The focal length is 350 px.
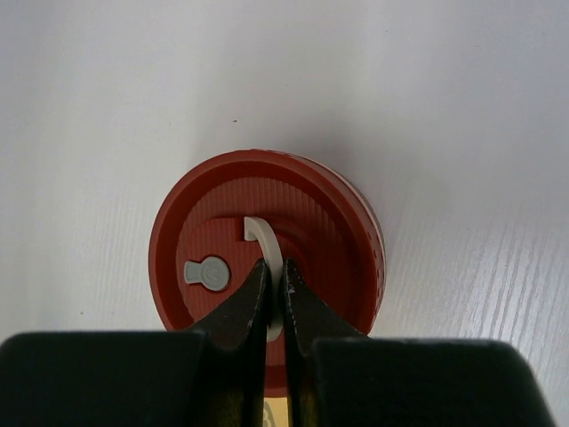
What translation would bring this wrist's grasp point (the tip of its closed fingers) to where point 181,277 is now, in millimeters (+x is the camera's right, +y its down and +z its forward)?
(-45, 9, 18)

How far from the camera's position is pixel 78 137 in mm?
263

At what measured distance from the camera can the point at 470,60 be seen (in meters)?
0.175

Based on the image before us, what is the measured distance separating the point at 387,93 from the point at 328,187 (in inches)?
3.32

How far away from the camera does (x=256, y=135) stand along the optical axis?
0.216m

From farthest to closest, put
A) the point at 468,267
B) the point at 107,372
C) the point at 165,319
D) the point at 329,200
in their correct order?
the point at 468,267 > the point at 165,319 > the point at 329,200 > the point at 107,372

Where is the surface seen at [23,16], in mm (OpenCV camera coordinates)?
(-203, -156, 269)

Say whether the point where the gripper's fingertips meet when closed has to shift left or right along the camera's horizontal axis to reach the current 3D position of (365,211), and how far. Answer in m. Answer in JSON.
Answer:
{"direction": "right", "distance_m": 0.040}

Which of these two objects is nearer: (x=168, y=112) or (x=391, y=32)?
(x=391, y=32)

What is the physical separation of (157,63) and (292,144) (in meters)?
0.112

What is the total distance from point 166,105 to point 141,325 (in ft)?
0.527

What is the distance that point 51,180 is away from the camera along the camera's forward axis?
27.6cm

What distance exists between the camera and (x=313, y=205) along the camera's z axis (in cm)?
14.3

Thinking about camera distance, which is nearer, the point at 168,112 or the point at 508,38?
the point at 508,38

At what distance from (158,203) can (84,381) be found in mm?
226

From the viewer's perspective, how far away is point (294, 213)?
0.146 meters

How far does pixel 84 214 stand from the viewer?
268 millimetres

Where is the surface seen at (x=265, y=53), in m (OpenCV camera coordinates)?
(-0.012, -0.098, 0.210)

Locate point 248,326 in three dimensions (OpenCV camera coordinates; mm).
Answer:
(-8, 25, 79)

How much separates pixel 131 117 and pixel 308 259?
17.9 centimetres

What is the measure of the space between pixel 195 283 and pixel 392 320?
4.47 inches

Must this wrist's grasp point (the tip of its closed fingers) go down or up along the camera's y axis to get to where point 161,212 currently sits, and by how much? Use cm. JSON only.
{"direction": "up", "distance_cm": 2.2}

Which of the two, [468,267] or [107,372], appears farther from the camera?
[468,267]

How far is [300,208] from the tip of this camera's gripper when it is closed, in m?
0.026

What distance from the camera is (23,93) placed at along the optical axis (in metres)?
0.278

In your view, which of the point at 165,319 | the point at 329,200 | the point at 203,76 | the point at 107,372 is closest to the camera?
the point at 107,372

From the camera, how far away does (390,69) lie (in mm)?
188
